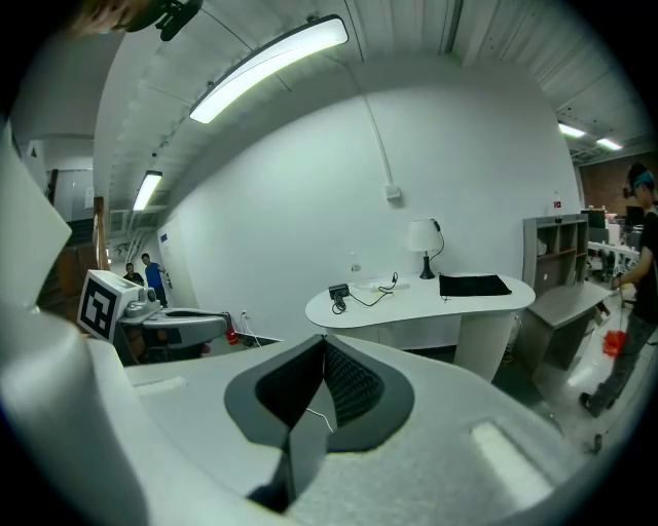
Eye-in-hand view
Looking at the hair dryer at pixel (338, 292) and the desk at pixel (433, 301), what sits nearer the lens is the desk.
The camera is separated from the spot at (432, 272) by 87 cm.
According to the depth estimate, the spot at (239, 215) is 143 cm from the camera.
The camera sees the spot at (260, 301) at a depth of 155 cm.
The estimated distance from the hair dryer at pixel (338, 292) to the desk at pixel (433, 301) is 49 cm.
